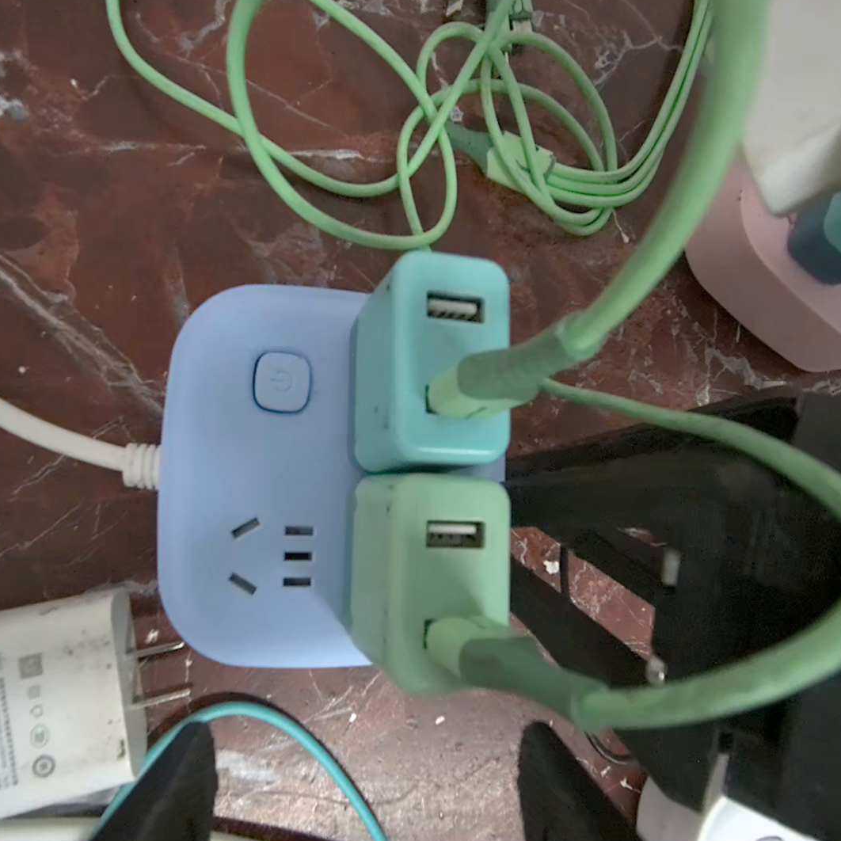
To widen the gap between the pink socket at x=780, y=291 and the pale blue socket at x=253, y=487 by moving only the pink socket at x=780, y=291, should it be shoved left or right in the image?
right
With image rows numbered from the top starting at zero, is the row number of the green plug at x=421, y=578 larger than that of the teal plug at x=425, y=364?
yes
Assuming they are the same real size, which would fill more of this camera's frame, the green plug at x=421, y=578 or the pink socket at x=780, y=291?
the green plug
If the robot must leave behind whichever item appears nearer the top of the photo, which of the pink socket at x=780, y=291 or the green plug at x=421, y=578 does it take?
the green plug
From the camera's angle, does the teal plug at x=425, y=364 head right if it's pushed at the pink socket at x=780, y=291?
yes
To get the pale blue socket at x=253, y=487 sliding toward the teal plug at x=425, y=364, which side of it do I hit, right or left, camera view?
left
